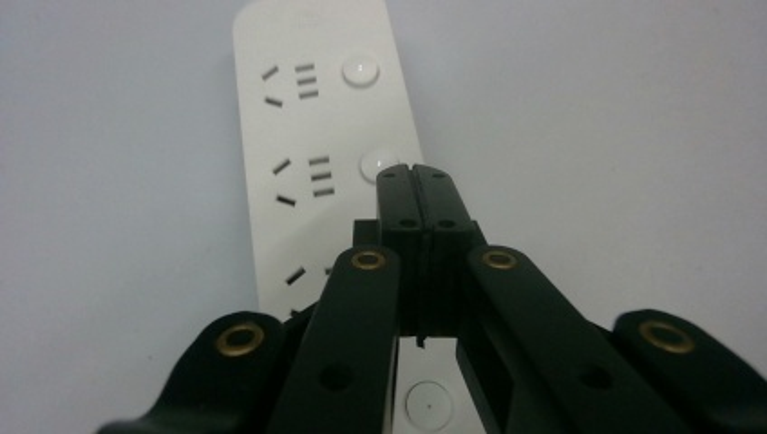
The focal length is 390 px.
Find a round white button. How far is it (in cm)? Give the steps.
Location: (429, 402)
Edges: (406, 406), (451, 406)
Span in pixels = 451 - 406 = 45 px
Actual span: about 1.5 cm
Distance from the camera = focal length * actual span / span in pixels = 390 * 1.5 / 45 = 13.0 cm
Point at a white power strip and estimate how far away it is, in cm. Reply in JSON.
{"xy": [326, 116], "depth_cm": 16.0}
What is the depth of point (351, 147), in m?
0.156
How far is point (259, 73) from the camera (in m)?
0.166
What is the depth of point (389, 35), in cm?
16.9
